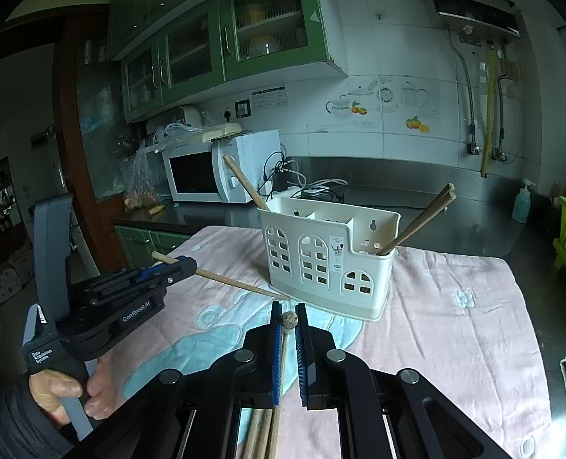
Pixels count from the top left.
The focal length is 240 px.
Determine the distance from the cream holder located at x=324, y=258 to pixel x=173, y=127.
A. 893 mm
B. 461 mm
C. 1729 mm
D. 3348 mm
A.
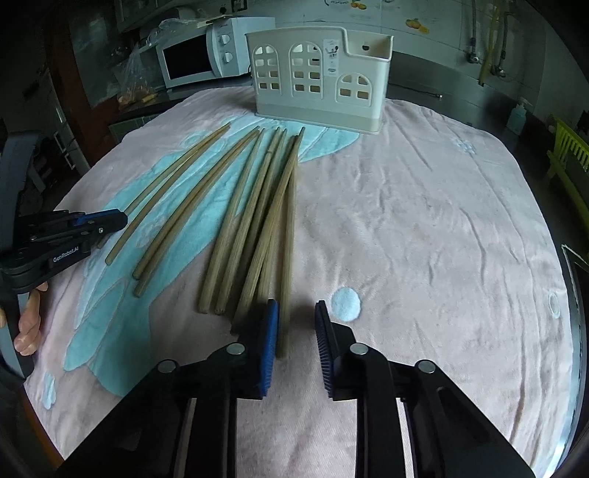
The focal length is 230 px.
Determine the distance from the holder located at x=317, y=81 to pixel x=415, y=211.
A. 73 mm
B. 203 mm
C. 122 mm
B.
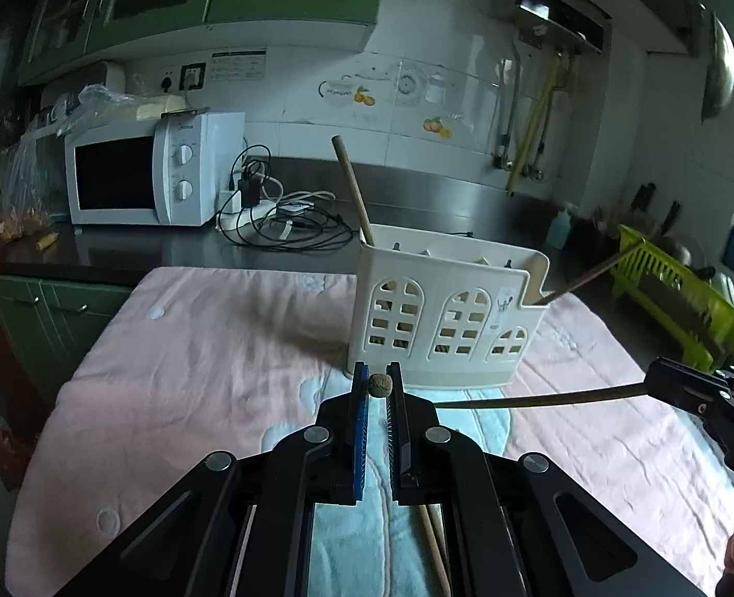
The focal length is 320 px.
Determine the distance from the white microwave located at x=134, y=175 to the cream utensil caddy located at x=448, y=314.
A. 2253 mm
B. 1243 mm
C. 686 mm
C.
